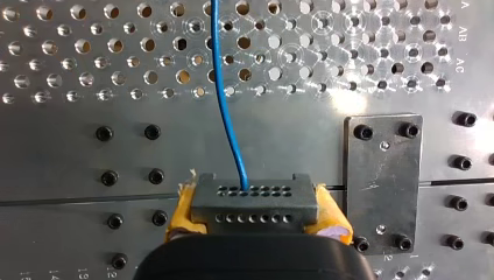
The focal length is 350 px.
How long do you think the small bolted plate at (381, 156) is? Answer in cm.
10
would the small bolted plate at (381, 156) be more than 4 centimetres across
yep
Camera-to-small bolted plate at (381, 156) range? Answer in cm.
24
